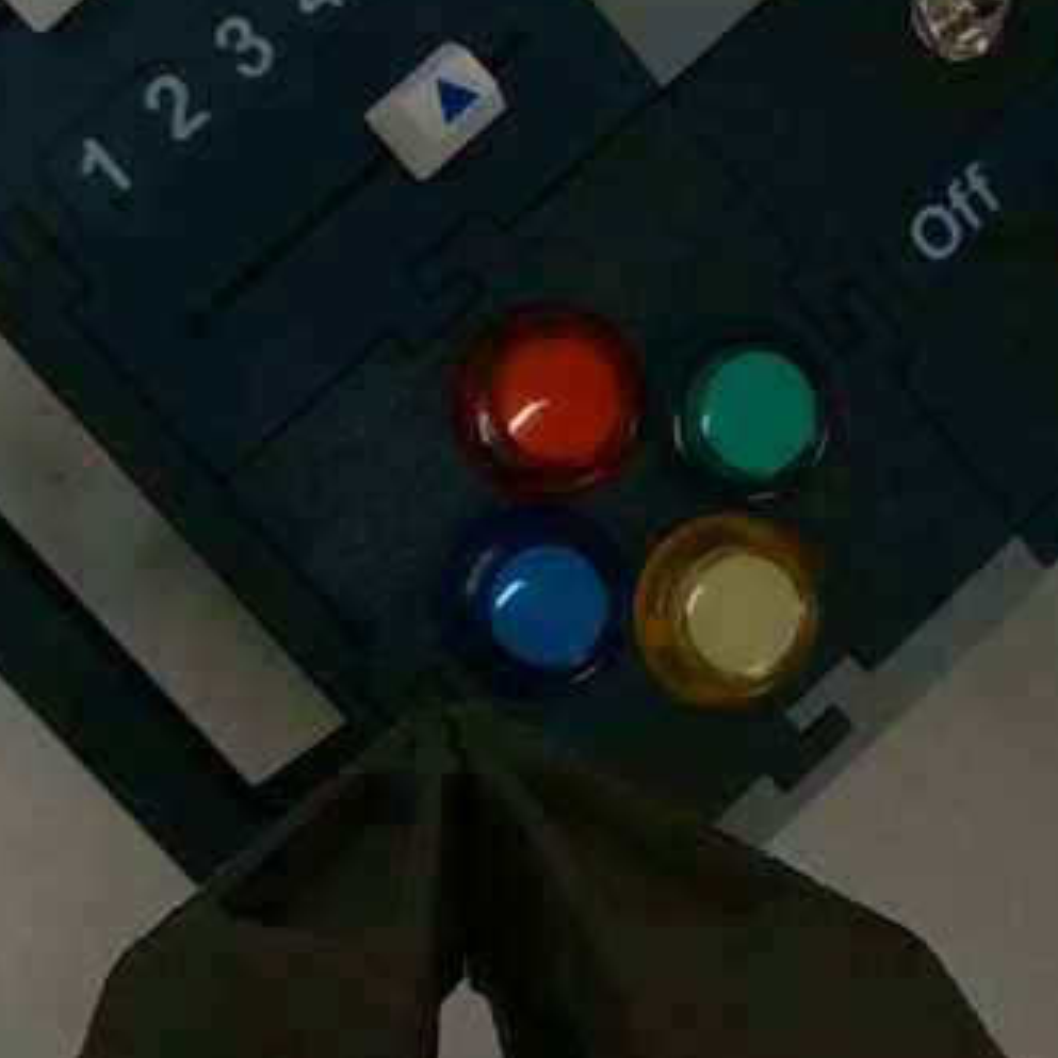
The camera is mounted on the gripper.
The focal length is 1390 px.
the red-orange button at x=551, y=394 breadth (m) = 0.030
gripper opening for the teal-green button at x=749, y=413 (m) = 0.024
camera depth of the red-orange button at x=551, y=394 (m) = 0.220
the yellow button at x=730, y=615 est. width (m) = 0.030
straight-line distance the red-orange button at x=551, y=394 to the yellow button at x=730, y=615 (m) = 0.047
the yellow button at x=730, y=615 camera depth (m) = 0.226
